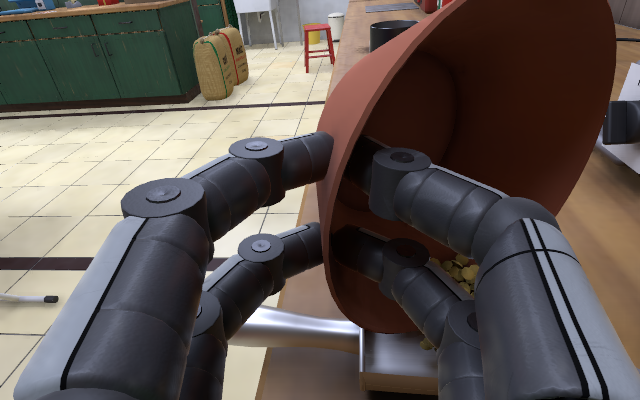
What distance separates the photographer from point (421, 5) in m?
1.34

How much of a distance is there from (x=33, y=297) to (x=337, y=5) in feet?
18.02

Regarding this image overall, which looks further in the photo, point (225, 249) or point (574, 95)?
point (225, 249)

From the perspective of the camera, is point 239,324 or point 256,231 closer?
point 239,324

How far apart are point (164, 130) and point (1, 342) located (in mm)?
1984

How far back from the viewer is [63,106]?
3.68m

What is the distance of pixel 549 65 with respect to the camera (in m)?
0.16

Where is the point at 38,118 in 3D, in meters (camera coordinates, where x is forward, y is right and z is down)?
(3.517, -2.694, -0.780)

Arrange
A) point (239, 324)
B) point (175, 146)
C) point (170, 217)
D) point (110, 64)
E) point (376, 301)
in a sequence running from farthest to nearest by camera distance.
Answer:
1. point (110, 64)
2. point (175, 146)
3. point (376, 301)
4. point (239, 324)
5. point (170, 217)

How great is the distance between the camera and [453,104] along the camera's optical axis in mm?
196

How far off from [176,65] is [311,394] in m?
3.64

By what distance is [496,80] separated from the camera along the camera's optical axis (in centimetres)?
17.7

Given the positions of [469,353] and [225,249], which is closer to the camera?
[469,353]

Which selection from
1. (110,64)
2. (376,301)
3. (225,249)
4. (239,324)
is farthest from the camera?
(110,64)

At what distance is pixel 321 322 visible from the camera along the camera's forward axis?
0.614 ft

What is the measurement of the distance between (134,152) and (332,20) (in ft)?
12.85

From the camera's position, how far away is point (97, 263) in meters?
0.06

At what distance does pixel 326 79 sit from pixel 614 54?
3920 mm

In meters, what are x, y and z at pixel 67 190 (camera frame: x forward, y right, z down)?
(2.235, -1.536, -0.058)

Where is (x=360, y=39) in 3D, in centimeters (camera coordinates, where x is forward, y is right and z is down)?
(98.6, 10.9, -43.1)

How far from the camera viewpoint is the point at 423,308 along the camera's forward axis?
0.357 feet

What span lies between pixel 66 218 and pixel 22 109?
2.64 meters

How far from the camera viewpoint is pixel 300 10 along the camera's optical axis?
566.2 cm
